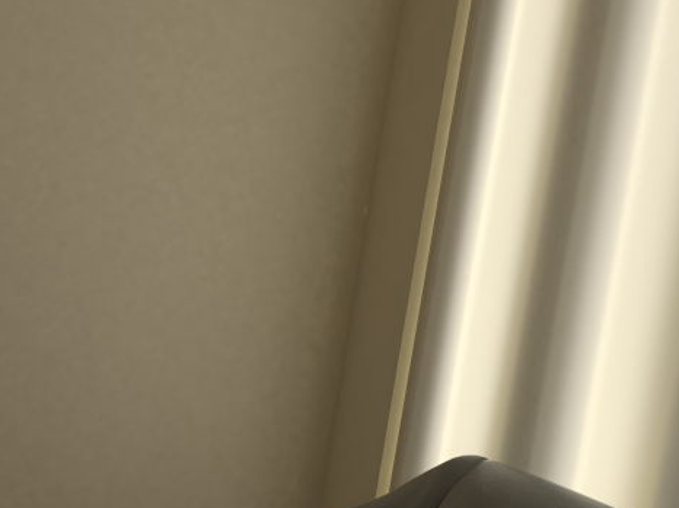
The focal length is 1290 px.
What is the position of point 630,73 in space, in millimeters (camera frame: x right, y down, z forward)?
(650, -404, 2907)

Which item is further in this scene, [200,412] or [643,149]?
[200,412]

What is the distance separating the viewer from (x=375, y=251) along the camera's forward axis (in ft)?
13.0

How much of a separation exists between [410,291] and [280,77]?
75 centimetres

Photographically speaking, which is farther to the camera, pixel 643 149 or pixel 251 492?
pixel 251 492

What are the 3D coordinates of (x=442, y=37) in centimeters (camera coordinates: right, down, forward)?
(29, -62, 372)

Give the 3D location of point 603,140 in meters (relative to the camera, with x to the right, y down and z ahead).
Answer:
(0.60, -0.26, 2.97)

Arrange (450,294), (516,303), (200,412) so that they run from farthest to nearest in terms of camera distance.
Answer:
(200,412) → (450,294) → (516,303)

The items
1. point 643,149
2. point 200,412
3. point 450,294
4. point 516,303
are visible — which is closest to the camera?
point 643,149

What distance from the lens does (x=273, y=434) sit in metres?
4.00

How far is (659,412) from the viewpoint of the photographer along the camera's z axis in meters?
2.70

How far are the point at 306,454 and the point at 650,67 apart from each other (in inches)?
70.0

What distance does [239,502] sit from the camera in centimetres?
398

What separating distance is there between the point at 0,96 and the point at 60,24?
26 cm

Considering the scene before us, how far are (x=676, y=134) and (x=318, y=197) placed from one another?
4.70 feet

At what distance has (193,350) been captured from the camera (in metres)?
3.85

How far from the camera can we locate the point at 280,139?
3868 mm

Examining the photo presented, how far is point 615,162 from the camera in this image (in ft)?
9.58

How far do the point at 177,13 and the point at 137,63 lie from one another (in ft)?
0.60

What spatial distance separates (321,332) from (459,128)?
0.85 metres

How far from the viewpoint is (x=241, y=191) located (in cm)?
384

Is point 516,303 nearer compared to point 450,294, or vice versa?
point 516,303

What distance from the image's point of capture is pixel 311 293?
13.1 ft
